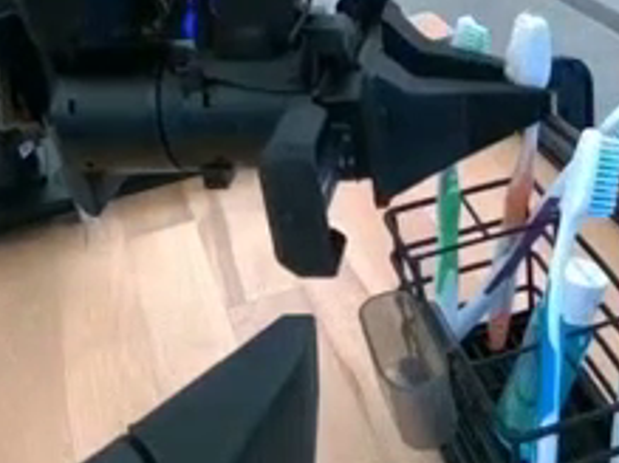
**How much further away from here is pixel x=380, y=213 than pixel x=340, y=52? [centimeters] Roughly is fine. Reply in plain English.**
Pixel x=380, y=213 is farther from the camera than pixel x=340, y=52 by 24 cm.

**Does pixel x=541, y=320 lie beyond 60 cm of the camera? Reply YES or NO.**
NO

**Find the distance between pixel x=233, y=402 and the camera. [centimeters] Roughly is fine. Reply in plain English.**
In camera coordinates, pixel x=233, y=402 has a depth of 8 cm.

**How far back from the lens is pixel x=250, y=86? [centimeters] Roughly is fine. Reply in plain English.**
The picture puts pixel x=250, y=86 at a depth of 36 cm.

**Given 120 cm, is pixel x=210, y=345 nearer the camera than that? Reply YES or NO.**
YES

